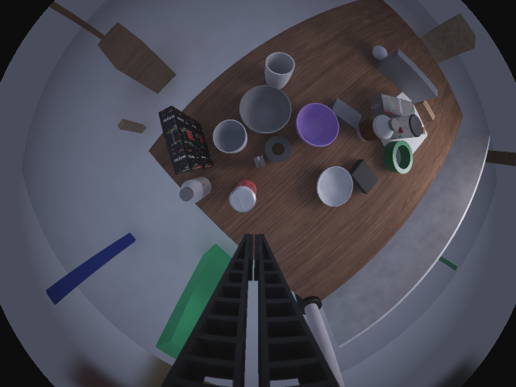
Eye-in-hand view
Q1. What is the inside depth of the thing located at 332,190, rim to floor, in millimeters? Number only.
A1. 30

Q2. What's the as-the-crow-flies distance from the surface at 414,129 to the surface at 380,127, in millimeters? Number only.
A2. 125

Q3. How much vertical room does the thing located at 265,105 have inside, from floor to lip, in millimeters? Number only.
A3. 60

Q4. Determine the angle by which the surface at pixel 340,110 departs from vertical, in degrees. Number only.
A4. 90

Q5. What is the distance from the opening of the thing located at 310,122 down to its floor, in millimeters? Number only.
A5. 53

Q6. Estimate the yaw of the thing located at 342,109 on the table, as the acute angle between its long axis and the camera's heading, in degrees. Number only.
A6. 62

